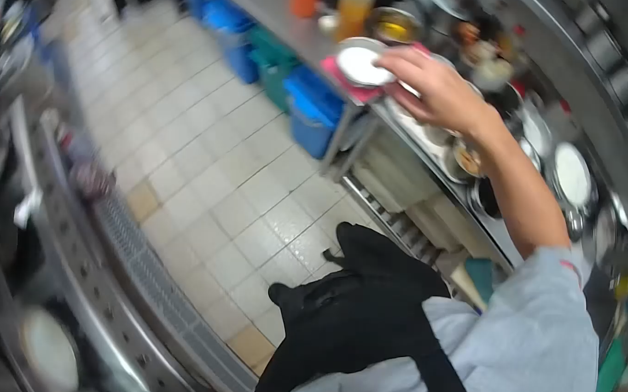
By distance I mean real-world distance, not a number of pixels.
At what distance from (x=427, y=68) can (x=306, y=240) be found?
1.438 meters

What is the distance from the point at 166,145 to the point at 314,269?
1.292 m

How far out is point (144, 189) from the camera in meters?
1.652

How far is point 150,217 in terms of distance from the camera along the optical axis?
1637 millimetres

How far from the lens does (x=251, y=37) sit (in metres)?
1.225

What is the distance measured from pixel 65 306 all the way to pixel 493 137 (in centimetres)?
114.9

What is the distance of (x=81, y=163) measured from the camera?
1.464 metres

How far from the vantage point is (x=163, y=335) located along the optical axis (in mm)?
1387

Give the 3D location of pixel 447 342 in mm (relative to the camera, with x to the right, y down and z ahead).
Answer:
(120, 136, 212)

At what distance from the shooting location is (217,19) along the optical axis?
4.082 ft

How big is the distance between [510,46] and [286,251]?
1.526 metres

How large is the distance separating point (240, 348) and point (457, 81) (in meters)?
1.655

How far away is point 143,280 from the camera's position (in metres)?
1.503

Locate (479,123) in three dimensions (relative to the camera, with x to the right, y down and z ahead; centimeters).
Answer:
(21.1, -8.6, 30.7)

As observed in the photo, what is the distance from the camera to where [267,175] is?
168.4 centimetres

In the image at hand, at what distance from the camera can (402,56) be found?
317 millimetres

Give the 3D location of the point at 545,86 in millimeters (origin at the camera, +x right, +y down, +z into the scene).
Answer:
(923, -396, 774)
